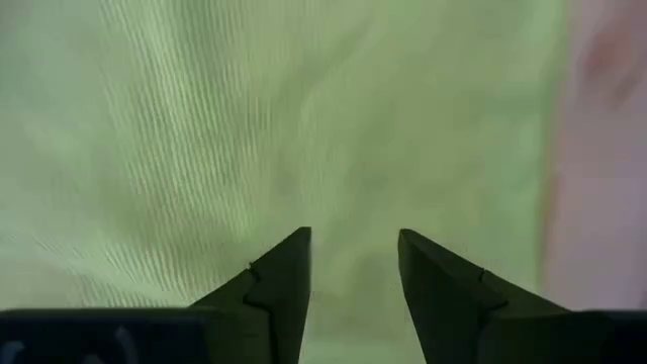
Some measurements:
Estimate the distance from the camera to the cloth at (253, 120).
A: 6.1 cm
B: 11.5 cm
B
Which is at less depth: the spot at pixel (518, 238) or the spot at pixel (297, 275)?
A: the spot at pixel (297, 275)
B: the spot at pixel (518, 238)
A
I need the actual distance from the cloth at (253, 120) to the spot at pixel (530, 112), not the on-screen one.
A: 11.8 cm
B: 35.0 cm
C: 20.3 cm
A
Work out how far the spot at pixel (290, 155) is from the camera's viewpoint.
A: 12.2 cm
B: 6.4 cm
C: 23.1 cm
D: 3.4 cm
A
